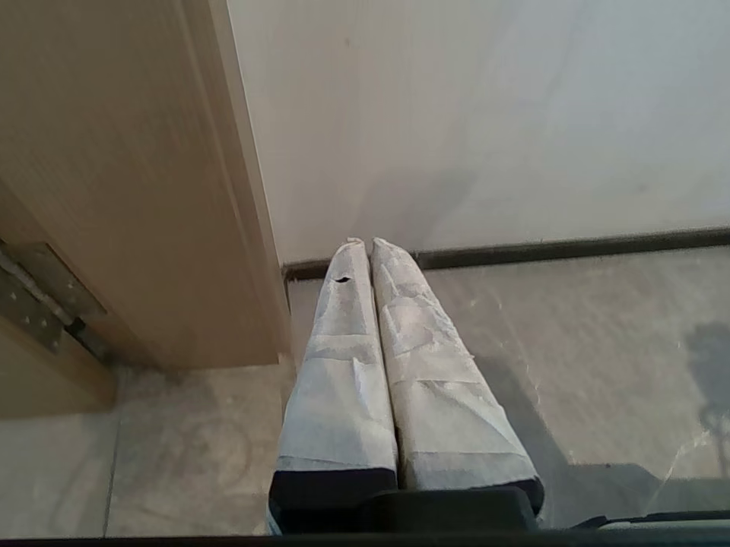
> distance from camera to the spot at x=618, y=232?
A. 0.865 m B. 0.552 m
A.
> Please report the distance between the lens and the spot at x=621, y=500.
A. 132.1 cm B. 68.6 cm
B.
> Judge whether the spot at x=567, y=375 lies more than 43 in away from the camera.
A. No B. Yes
A.
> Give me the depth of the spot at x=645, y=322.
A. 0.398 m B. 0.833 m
B.
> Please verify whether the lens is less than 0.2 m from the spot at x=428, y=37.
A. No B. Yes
A.
